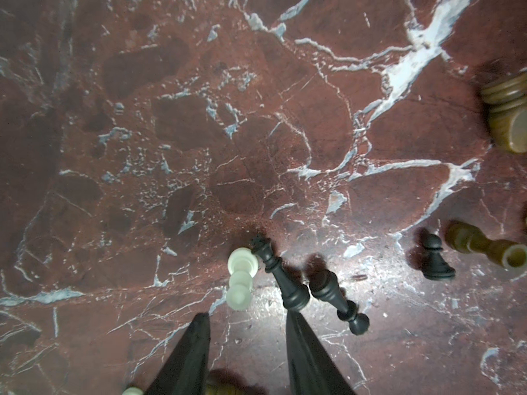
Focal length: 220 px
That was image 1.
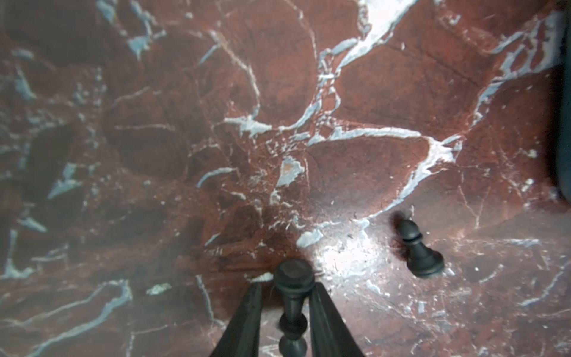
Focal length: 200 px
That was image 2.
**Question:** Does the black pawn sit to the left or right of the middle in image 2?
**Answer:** Right.

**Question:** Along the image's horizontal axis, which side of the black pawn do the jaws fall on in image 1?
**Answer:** Left.

